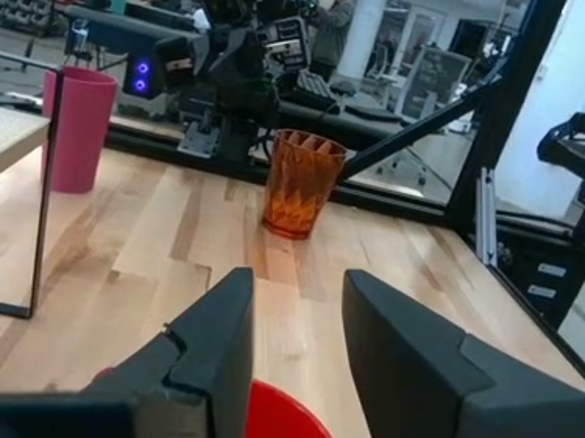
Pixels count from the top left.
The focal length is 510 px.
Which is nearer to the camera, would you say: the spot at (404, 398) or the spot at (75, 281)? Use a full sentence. Depth-wise, of the spot at (404, 398) and the spot at (75, 281), the nearer is the spot at (404, 398).
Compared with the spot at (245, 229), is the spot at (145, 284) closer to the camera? Yes
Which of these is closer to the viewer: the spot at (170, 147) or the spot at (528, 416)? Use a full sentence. Between the spot at (170, 147) and the spot at (528, 416), the lens is nearest to the spot at (528, 416).
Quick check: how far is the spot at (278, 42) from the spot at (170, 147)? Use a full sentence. A straight line from the spot at (278, 42) to the spot at (170, 147) would be 217mm long.
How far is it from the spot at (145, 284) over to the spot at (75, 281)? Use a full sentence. The real-world distance between the spot at (145, 284) and the spot at (75, 281) is approximately 57mm.
